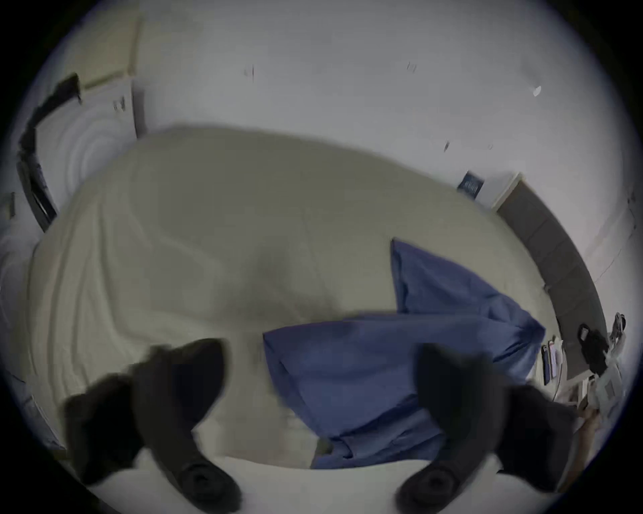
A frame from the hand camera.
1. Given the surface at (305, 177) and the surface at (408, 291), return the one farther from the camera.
the surface at (305, 177)
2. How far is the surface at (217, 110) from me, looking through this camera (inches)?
roughly 18.8 inches
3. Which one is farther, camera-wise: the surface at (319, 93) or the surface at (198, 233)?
the surface at (319, 93)
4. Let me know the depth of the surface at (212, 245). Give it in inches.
roughly 8.8 inches
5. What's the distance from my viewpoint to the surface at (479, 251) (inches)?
roughly 15.9 inches
